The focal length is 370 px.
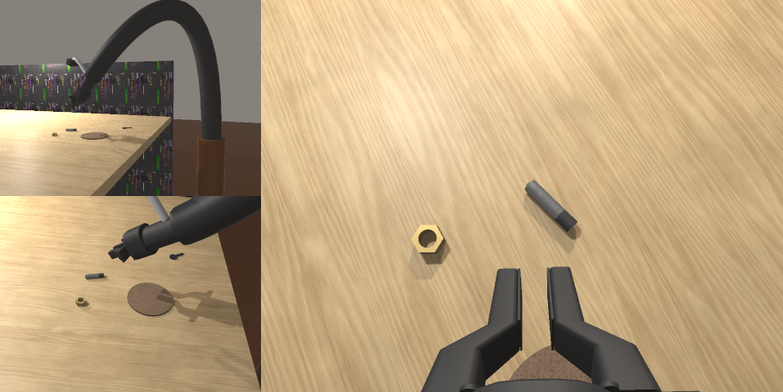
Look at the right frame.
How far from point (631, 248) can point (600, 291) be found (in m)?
0.039

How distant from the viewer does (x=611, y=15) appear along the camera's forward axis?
32.3 centimetres

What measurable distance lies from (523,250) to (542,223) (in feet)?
0.080

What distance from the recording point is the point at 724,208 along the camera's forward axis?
10.90 inches

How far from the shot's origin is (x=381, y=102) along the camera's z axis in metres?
0.297

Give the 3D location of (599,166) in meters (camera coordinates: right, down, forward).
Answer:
(0.059, -0.023, 0.285)

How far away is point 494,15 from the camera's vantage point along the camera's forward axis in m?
0.321

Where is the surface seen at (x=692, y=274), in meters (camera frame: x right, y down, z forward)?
(0.120, 0.055, 0.263)

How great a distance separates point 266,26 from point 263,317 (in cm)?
24.1

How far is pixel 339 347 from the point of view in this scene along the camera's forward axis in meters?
0.247

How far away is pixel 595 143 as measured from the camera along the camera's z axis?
0.951ft

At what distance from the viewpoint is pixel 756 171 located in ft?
0.935

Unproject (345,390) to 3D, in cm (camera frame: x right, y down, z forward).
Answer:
(-11.5, 12.7, 24.0)

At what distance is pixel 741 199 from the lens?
27.9 cm

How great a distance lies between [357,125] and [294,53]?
9.0 centimetres

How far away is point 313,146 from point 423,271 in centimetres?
13.3

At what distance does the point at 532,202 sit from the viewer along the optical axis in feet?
0.907
